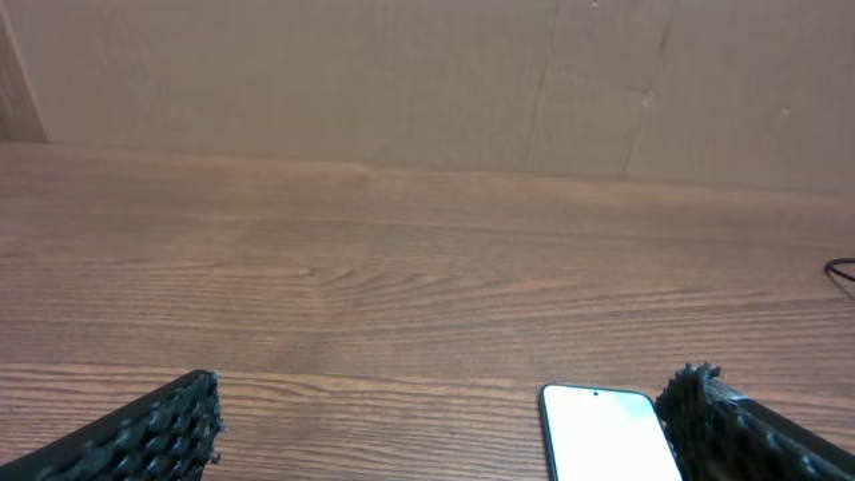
Camera view: the phone located at x=607, y=442 left or right of the gripper? -> Right!
Along the gripper's pointing direction, how far is the fingertip plane from the phone located at x=607, y=442? -> 112 millimetres in the pointing direction.
To aim the TCP right at the phone located at x=607, y=442, is that up or down in the image? -> Down, toward the phone located at x=607, y=442.
